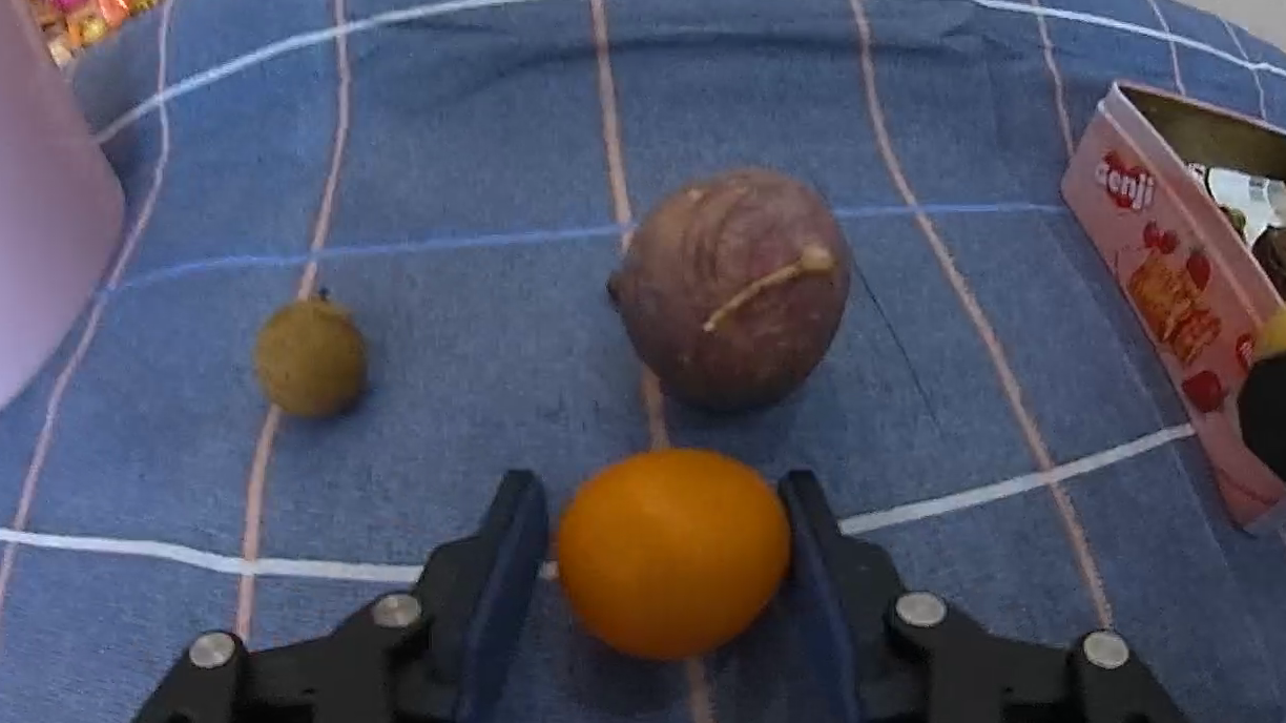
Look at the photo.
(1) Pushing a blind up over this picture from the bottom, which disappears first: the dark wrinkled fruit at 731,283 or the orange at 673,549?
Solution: the orange
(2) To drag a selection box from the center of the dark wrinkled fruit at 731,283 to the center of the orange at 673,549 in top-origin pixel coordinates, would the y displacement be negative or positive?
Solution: positive
